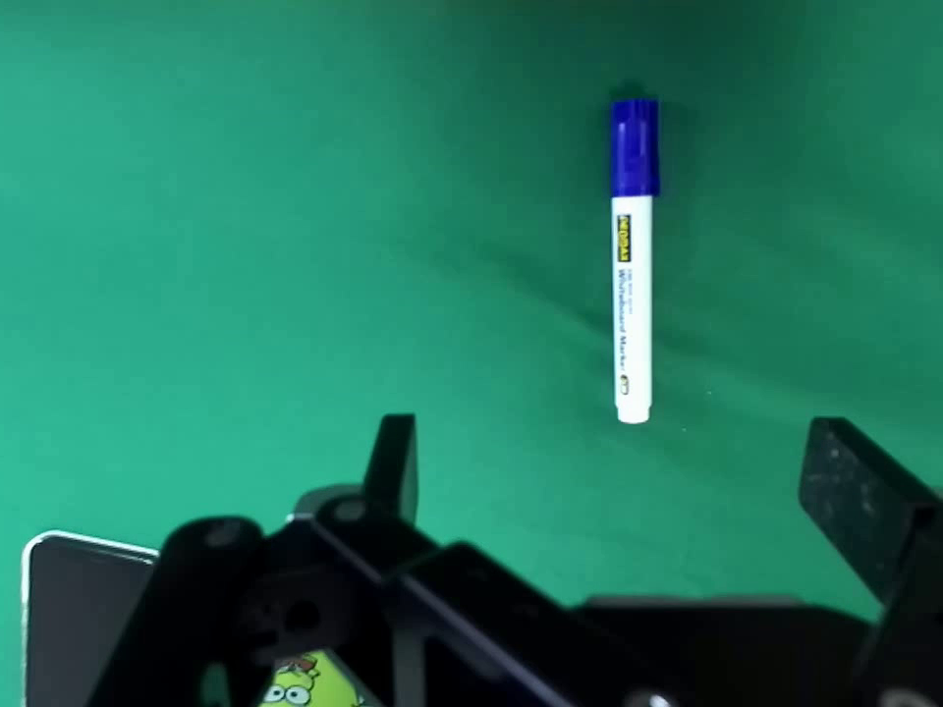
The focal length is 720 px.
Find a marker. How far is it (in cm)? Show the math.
Pixel: (635, 114)
Edge pixels: (635, 100), (635, 422)
Size in the image = 422 - 100 = 322 px
Real size: about 13.2 cm
Distance = focal length * real size / size in the image = 720 * 13.2 / 322 = 29.5 cm
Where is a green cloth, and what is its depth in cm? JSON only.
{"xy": [228, 217], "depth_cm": 31.2}
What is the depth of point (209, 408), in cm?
33.5
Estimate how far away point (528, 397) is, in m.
0.324
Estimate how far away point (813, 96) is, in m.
0.285
